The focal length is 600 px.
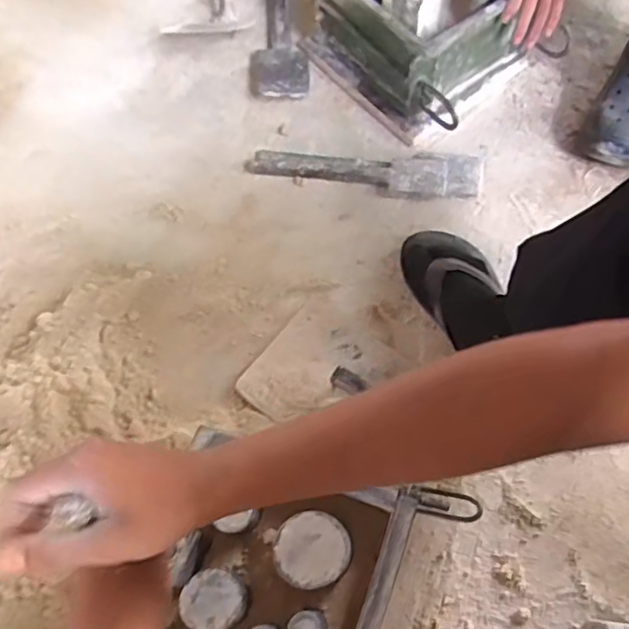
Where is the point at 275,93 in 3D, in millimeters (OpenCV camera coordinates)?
(-48, -309, 936)

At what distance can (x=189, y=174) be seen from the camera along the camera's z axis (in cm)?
92.2

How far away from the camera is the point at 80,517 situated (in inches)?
14.21

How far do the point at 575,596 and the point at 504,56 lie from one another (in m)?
0.769

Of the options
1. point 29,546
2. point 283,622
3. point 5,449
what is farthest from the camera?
point 5,449

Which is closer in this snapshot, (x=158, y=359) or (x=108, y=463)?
(x=108, y=463)

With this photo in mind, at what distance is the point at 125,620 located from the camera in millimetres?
383

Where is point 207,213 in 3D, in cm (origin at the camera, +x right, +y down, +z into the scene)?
(-14.3, -13.3, 89.6)

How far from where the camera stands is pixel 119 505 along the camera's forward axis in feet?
1.190

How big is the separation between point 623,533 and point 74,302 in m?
0.741

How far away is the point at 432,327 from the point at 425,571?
0.313m

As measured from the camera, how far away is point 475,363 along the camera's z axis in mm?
327

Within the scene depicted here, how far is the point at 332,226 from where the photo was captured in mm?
867

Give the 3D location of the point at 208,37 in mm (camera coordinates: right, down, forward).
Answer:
(-146, -398, 987)

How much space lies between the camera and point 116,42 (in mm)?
1008

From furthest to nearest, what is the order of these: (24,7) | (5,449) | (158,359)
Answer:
(24,7)
(158,359)
(5,449)

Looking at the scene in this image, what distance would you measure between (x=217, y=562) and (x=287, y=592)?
0.278 feet

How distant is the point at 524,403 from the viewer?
1.012 ft

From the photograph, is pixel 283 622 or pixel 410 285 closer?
pixel 283 622

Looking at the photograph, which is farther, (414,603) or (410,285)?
(410,285)

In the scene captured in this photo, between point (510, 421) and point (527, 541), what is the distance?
0.416 meters

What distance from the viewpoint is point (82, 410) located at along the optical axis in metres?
0.736

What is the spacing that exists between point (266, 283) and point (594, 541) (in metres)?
0.535
